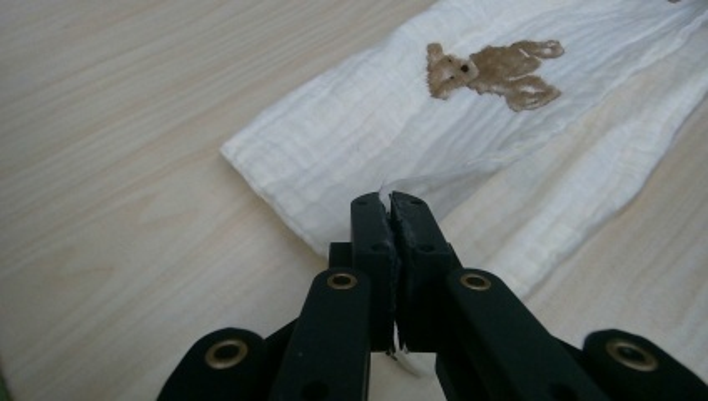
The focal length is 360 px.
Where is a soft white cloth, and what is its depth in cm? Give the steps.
Location: (358, 137)
Opposite edges: (222, 147), (667, 147)
Apparent size = 667 - 222 = 445 px
Physical size ≈ 22.4 cm
Distance = focal length · physical size / apparent size = 360 · 22.4 / 445 = 18.1 cm
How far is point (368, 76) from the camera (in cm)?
20.1
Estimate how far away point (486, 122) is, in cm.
18.8
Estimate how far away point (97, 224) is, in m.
0.166
